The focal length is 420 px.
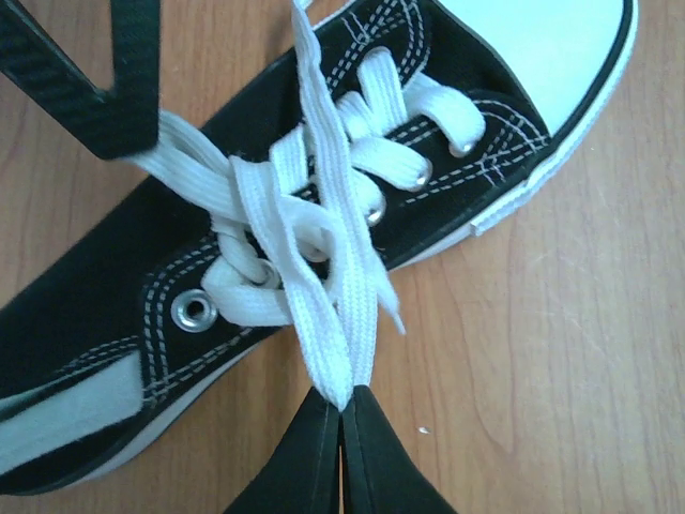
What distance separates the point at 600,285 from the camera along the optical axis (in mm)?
145

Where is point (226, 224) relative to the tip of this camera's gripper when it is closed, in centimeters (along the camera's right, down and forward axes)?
(-2.8, -4.3, 0.8)

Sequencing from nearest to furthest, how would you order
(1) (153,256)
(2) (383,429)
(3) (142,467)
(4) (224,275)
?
(2) (383,429)
(4) (224,275)
(1) (153,256)
(3) (142,467)

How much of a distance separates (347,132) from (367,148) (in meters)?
0.011

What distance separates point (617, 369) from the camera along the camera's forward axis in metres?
0.141

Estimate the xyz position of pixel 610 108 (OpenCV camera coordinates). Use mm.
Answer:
(101, -56, 153)

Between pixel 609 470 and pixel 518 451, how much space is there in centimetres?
2.9

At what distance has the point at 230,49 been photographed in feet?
0.563

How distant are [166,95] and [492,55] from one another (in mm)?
127

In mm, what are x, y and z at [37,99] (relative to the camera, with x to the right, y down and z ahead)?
(-64, -34, 88)

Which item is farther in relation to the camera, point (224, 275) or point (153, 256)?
point (153, 256)

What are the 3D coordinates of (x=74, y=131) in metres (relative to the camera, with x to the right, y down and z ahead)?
(-0.060, -0.029, 0.094)

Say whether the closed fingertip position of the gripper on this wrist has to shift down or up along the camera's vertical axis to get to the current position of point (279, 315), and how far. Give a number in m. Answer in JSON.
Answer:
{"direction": "up", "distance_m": 0.021}

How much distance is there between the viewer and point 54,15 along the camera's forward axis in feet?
0.594

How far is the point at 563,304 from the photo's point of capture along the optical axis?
14.5 cm

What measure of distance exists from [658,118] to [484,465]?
13.9 centimetres

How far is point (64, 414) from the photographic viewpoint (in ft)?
0.361

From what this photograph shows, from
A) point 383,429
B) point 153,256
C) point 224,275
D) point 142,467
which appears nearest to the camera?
point 383,429

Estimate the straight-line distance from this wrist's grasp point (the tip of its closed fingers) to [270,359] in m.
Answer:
0.062

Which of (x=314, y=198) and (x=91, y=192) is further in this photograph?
(x=91, y=192)

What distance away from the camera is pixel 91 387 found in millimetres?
115

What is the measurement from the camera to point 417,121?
109 mm

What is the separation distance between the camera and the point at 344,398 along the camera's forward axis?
0.085m

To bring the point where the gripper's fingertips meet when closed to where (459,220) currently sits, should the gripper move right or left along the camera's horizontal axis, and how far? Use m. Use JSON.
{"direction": "right", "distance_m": 0.035}

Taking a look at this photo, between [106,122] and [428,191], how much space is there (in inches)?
3.29

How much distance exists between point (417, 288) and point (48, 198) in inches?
6.00

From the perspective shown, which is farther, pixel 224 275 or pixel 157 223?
pixel 157 223
